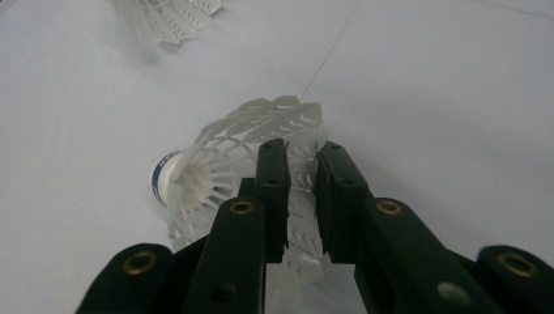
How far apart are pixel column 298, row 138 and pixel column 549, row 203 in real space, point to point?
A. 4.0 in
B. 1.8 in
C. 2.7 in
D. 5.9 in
A
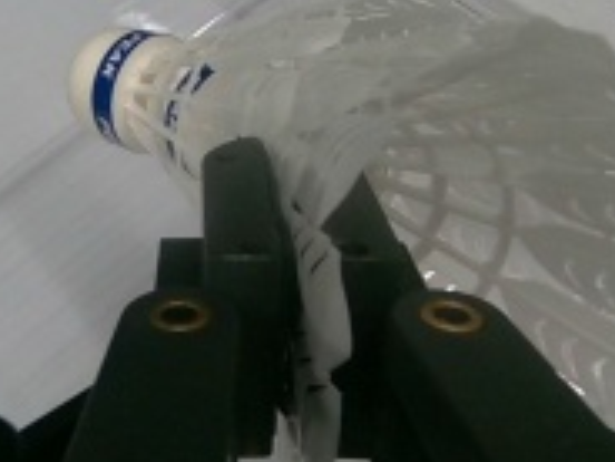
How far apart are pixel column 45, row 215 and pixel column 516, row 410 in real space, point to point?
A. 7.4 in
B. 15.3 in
A
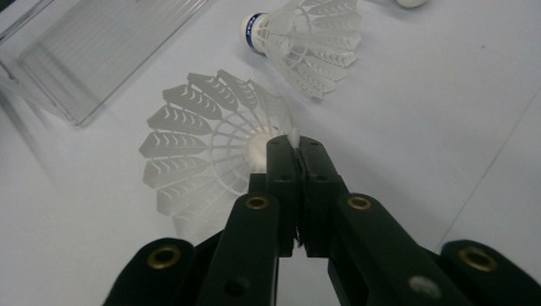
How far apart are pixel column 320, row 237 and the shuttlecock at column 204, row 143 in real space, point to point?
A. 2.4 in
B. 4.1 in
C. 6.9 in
B
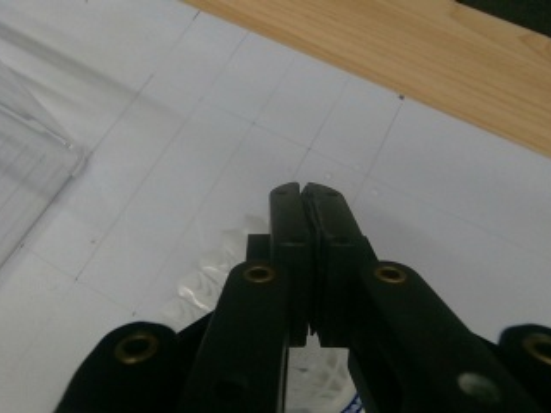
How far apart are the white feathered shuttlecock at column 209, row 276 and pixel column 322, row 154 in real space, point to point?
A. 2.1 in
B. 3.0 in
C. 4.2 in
B
